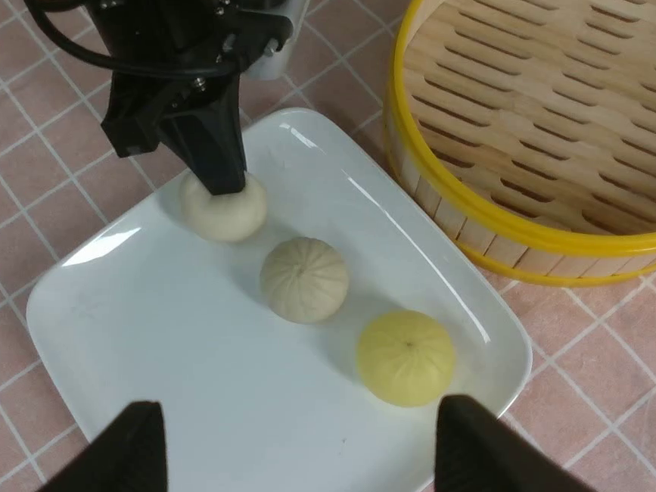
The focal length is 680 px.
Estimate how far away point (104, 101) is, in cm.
50.1
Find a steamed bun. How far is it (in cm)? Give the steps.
Pixel: (305, 278)
Opposite edges: (261, 266), (347, 294)
Apparent size = sqrt((347 - 261)^2 + (294 - 266)^2) = 90 px
True size ≈ 5.3 cm
Distance from the camera = focal length * true size / apparent size = 680 * 5.3 / 90 = 40.0 cm
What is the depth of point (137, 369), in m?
0.429
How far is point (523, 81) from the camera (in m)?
0.442
